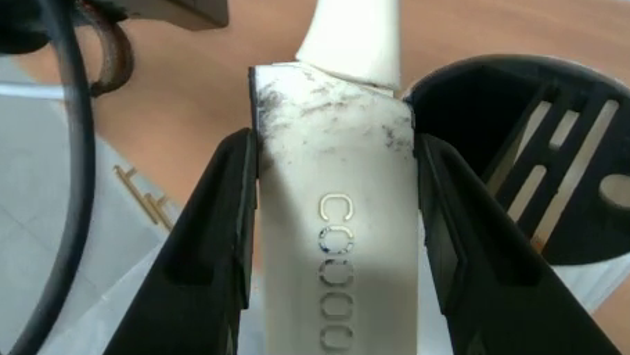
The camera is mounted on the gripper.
<question>Let me know the depth of the spot at (266, 32).</question>
<answer>73.5 centimeters</answer>
<question>How much larger is the depth of the spot at (35, 70) than that of the spot at (522, 46)?</question>
<answer>17.0 centimeters</answer>
<question>How far off is the spot at (17, 207) from whoever took this picture?</question>
<answer>93.3 centimeters</answer>
<question>Which of the spot at (165, 75) and the spot at (560, 100) is at the front, depth-wise?</question>
<answer>The spot at (560, 100)</answer>
